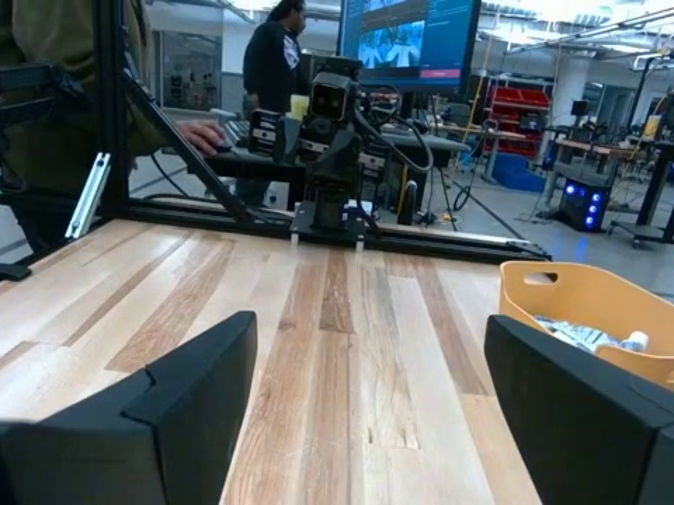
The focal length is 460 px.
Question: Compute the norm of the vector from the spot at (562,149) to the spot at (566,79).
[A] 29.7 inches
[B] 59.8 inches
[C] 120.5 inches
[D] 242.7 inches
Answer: [A]

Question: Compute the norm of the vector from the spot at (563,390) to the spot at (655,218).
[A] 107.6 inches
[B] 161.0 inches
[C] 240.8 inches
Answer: [C]

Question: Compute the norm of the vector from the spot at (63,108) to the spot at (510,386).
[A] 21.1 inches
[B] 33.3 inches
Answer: [B]

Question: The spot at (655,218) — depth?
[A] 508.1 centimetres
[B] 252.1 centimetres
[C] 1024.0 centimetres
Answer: [A]

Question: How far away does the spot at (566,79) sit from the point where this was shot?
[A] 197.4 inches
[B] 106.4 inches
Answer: [A]

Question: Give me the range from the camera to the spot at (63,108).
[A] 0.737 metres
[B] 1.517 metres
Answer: [A]

